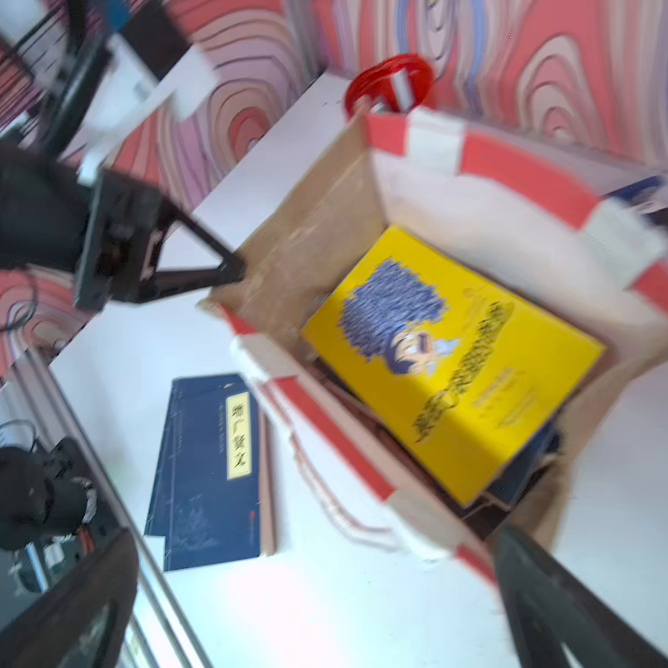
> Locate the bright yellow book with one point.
(x=456, y=359)
